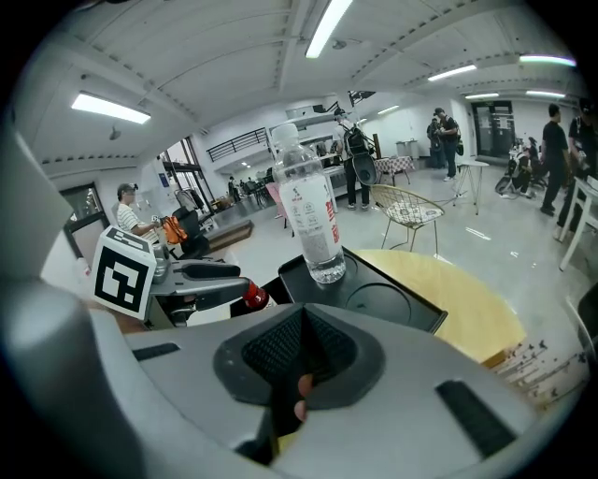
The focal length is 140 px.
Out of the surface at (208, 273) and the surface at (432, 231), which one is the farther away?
the surface at (432, 231)
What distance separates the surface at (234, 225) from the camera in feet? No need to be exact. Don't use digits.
eleven feet
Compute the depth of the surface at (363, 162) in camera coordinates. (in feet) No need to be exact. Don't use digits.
six feet
